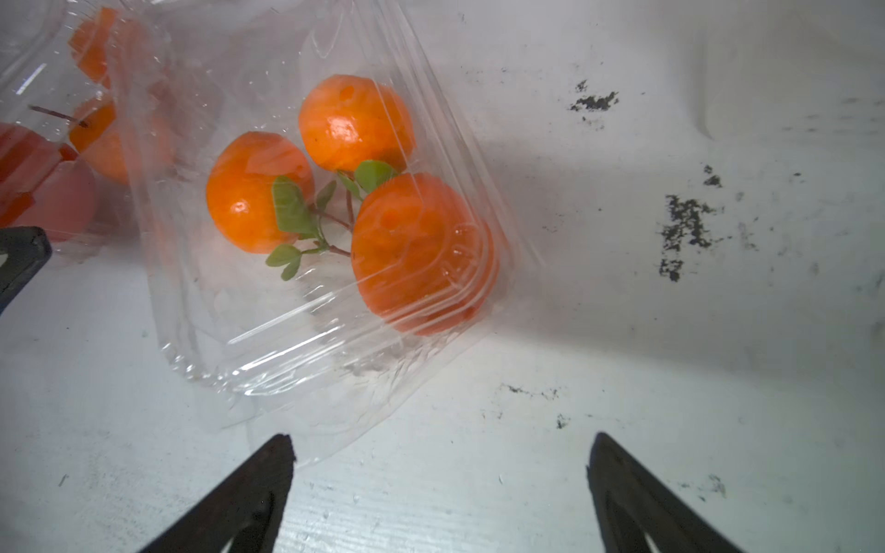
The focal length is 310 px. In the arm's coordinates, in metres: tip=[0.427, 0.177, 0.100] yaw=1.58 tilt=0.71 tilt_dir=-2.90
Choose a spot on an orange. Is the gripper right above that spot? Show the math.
Orange: pixel (355, 121)
Where the gripper would land: (471, 401)
Error right in the image ≈ -0.051 m
Error up in the image ≈ 0.133 m
Image right, in the arm's axes = (cos(yaw), sin(yaw)) = (cos(1.58), sin(1.58)) = (-0.009, 1.000)
Image up, in the arm's axes = (-sin(yaw), cos(yaw)) = (-1.000, -0.009)
Move = error right × image right + error up × image up = -0.051 × (-0.009, 1.000) + 0.133 × (-1.000, -0.009) = (-0.133, -0.052) m
Target = tip + move = (0.427, 0.177) + (-0.133, -0.052) = (0.294, 0.125) m
Distance to move = √((-0.133)² + (-0.052)²) = 0.143 m
Lined up (within 0.02 m)? 0.143 ≥ 0.02, so no
